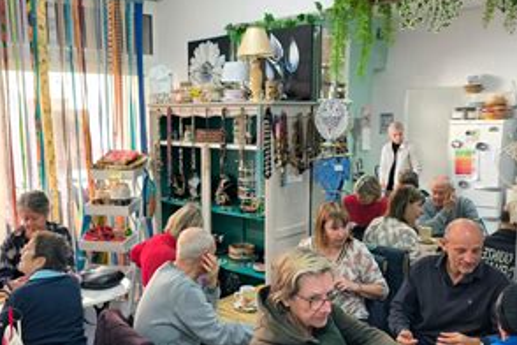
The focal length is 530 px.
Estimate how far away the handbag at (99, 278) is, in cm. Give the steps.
Edge pixels: (80, 276), (124, 276)
Real size ~ 27.4 cm
Size in the image = 124 - 80 = 44 px
Distance from the camera = focal length * real size / size in the image = 530 * 27.4 / 44 = 330.0 cm
